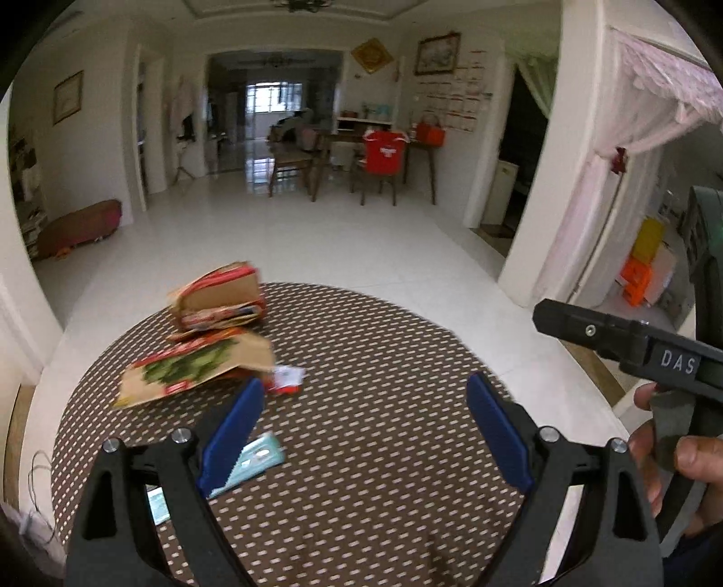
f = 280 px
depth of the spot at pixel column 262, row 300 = 30 centimeters
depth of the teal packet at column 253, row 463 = 20 centimeters
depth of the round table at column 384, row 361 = 32 centimeters
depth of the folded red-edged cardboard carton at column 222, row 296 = 27 centimeters
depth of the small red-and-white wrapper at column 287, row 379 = 27 centimeters
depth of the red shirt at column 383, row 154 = 241 centimeters
